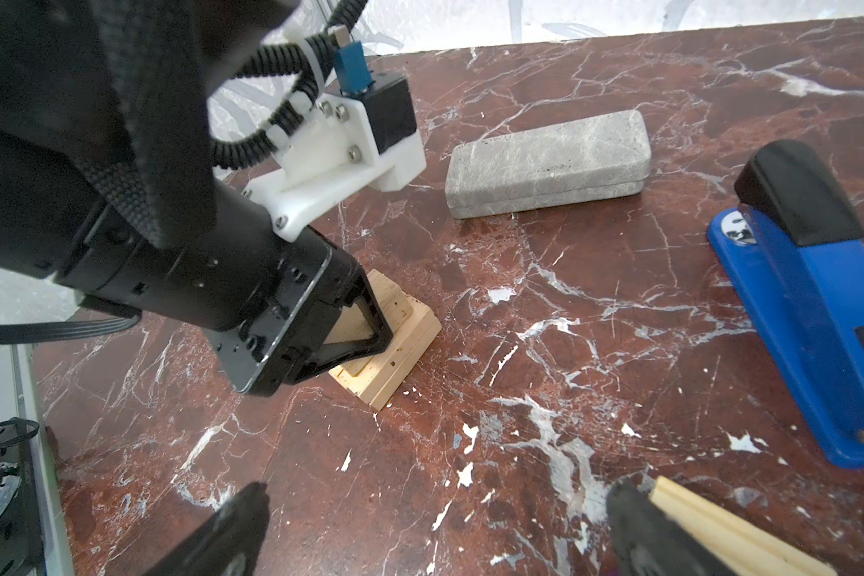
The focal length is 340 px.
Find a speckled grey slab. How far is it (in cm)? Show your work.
Position in the image: (546, 162)
Edge pixels: (540, 127), (554, 206)
Span in the image = sqrt((554 - 540)**2 + (206 - 127)**2) = 80 px
Actual span ~ 7.1 cm
Distance = focal length * actual span / span in the image = 340 * 7.1 / 80 = 30.2 cm
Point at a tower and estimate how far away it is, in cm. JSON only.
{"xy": [412, 340], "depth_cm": 24.4}
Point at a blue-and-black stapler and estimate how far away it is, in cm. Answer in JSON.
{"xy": [821, 313], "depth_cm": 15.5}
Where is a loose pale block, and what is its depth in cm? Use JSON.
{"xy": [738, 539], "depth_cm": 14.2}
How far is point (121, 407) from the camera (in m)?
0.34
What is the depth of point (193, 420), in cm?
29.9
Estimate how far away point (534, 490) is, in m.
0.19
